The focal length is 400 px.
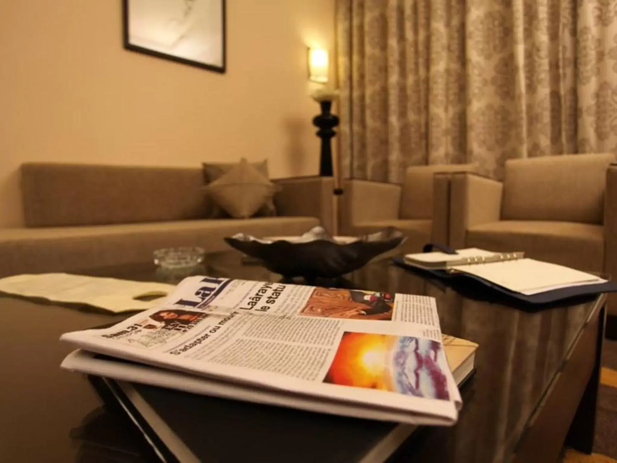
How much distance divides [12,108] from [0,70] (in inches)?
6.3

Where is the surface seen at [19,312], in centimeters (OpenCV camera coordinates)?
(-43, 12, 60)

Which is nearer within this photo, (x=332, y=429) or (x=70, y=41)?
(x=332, y=429)

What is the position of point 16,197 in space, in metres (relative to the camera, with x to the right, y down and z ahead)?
(-1.34, -0.16, 1.85)

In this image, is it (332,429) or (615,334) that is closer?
(332,429)

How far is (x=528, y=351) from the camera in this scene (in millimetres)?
428

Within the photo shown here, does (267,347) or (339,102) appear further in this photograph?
(339,102)

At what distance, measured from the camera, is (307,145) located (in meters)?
3.19

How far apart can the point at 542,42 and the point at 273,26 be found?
179 cm

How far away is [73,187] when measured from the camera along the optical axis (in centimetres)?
182

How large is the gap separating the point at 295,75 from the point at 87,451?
3133 mm

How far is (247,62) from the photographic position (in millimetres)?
2763

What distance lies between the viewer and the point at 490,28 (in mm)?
2557

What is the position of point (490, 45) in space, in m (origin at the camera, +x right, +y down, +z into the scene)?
(1.20, -1.22, 2.57)

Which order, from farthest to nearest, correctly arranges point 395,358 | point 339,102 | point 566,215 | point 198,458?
point 339,102 → point 566,215 → point 395,358 → point 198,458

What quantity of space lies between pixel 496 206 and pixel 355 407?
2.16m

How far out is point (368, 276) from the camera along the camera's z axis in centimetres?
86

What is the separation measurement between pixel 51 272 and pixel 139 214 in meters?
0.77

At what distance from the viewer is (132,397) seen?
0.98ft

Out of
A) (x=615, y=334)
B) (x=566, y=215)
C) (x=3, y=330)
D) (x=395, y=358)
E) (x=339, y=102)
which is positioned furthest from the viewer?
(x=339, y=102)

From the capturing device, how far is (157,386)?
12.2 inches

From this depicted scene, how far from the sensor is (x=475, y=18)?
254 centimetres

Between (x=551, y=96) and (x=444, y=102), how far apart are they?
0.65 metres
